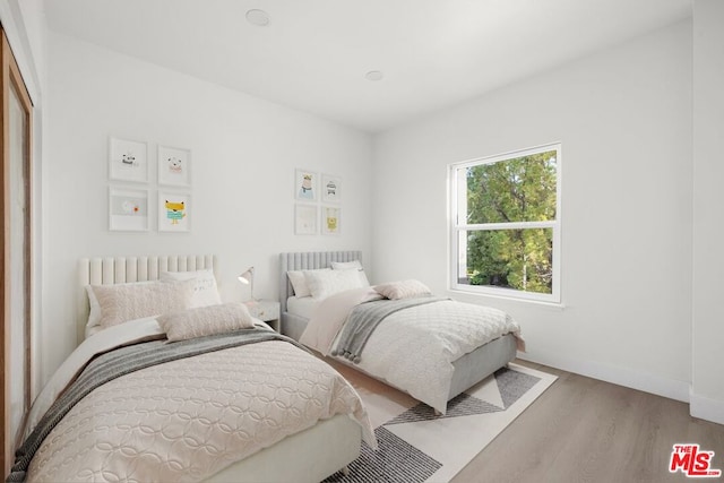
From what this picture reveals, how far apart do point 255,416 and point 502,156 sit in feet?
10.9

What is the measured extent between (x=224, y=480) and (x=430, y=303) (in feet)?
7.16

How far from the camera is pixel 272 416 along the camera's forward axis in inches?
52.9

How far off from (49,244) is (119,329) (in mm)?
1015

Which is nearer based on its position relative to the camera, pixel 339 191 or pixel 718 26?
pixel 718 26

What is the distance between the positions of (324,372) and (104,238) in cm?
225

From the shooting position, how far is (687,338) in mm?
2396

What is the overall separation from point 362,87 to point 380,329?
94.8 inches

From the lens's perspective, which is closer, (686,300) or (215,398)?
(215,398)

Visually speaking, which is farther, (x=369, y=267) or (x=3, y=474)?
(x=369, y=267)

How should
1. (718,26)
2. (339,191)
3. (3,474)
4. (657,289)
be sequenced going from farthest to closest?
(339,191) → (657,289) → (718,26) → (3,474)

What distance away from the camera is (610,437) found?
1.97 metres

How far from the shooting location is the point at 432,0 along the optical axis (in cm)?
213

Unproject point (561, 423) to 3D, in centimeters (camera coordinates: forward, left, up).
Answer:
(212, -130, -119)

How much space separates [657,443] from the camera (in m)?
1.91

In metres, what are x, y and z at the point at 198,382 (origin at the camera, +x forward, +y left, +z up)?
(1.43, 0.72, -0.62)

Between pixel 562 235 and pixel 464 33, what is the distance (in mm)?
1947

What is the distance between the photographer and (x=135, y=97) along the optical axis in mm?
2787

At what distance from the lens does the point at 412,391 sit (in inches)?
88.9

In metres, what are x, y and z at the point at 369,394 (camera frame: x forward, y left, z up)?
(2.51, -0.06, -1.18)

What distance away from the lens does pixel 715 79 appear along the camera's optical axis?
2078mm

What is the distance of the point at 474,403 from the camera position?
2.38 m

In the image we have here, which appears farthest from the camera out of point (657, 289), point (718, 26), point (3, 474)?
point (657, 289)
